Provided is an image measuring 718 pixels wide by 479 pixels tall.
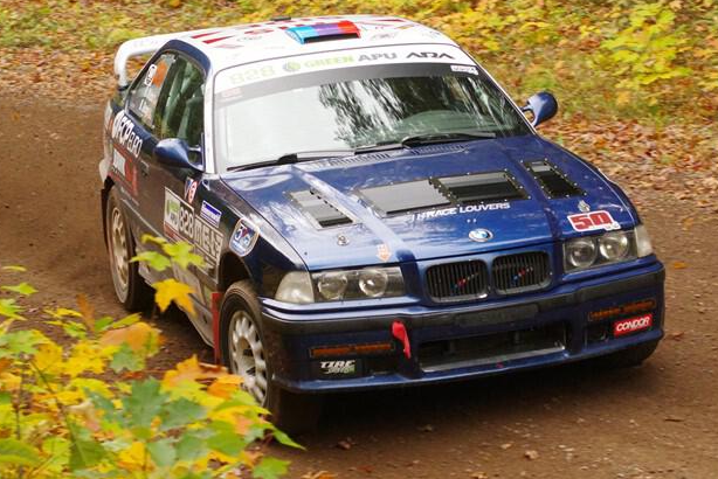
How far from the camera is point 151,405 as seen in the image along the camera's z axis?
25.8ft

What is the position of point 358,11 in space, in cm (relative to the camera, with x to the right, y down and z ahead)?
(-1, -291, 3504)

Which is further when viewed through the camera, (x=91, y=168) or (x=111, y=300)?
(x=91, y=168)

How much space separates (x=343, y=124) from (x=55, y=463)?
6.69 metres

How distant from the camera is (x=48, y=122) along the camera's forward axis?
29633 millimetres

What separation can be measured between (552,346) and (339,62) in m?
3.17

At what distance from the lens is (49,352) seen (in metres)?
9.84

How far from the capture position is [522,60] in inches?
1158

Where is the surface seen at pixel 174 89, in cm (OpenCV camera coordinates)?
(-114, -93, 1700)

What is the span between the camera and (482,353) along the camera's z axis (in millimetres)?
13110

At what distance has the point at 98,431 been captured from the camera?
8729 millimetres

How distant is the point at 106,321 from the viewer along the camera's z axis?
9.63 metres

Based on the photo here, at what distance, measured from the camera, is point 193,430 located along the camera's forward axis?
8543 millimetres

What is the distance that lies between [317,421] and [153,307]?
4662 millimetres

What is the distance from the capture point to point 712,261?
1849 centimetres

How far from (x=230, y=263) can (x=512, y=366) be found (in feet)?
6.30

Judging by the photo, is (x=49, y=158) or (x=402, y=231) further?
(x=49, y=158)

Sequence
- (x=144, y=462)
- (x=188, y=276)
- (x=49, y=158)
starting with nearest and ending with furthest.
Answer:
(x=144, y=462), (x=188, y=276), (x=49, y=158)

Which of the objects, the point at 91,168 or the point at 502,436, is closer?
the point at 502,436

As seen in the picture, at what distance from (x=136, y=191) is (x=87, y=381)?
7.95 m

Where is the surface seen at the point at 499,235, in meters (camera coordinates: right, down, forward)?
(0.67, -0.02, 13.04)

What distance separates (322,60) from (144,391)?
814cm

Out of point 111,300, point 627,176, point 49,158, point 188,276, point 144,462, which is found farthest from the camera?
point 49,158
